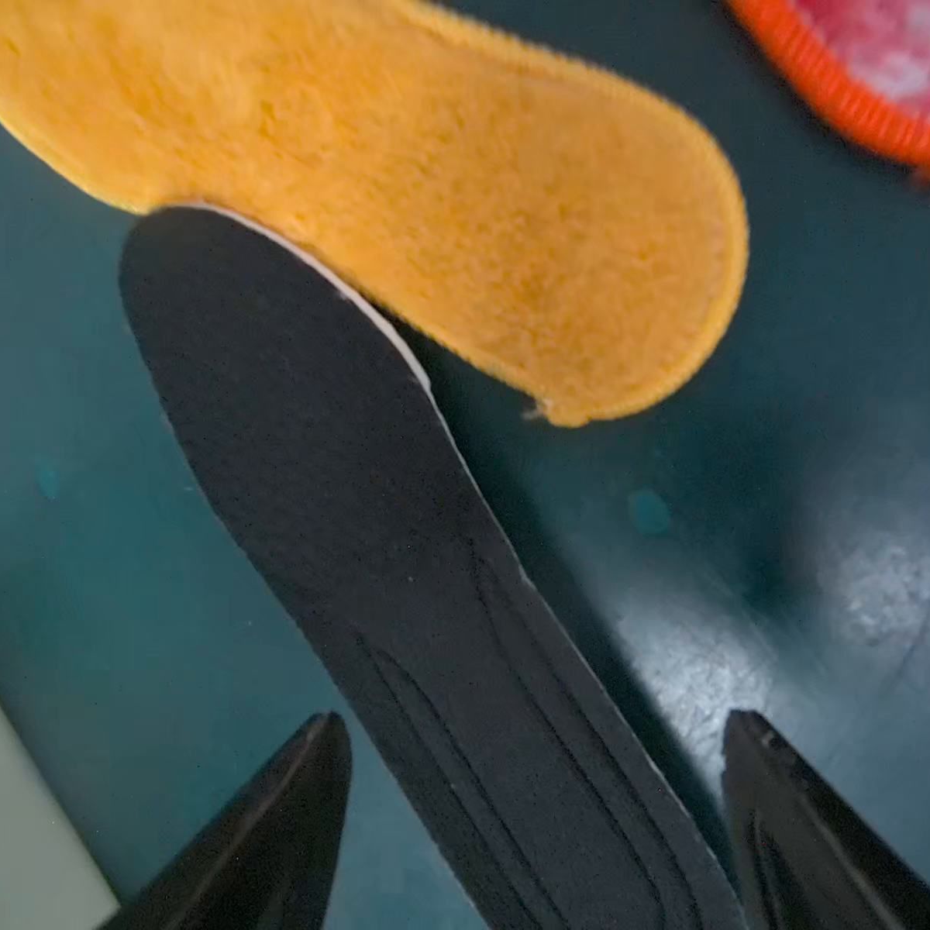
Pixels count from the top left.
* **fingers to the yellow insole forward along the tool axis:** 6 cm
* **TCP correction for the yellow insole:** 0 cm left, 9 cm up
